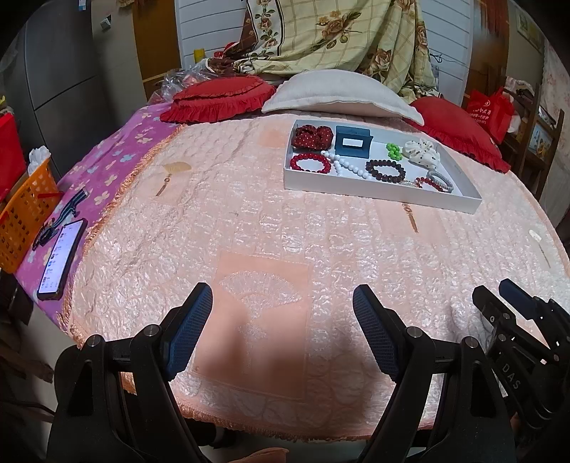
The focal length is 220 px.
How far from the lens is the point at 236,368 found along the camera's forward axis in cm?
15.3

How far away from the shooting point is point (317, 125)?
413mm

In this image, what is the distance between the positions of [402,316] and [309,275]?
0.339 feet

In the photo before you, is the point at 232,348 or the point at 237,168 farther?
the point at 237,168

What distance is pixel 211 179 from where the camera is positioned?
0.326m

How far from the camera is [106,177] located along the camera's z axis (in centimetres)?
37.7

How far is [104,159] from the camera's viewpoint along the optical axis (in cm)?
44.9

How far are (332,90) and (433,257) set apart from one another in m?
0.464

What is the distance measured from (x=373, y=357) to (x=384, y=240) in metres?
0.137

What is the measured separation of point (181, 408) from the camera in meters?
0.124

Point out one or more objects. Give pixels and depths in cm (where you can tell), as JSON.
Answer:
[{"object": "blue box", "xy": [353, 142], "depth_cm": 36.6}, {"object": "orange basket", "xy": [25, 210]}, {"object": "grey bracelet", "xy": [441, 181]}, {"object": "dark bead bracelet", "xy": [385, 169]}, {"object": "red scrunchie", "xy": [312, 136], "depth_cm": 35.0}, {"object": "grey pillow", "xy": [342, 94], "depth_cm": 45.9}]

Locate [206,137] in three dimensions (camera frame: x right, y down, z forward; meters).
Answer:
(-0.170, -0.215, 0.442)

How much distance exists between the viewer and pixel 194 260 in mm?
225

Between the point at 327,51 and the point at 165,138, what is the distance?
32.38 inches

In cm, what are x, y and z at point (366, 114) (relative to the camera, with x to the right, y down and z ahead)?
(22.6, -31.7, 49.5)

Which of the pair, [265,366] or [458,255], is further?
[458,255]

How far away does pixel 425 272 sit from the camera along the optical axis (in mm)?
207
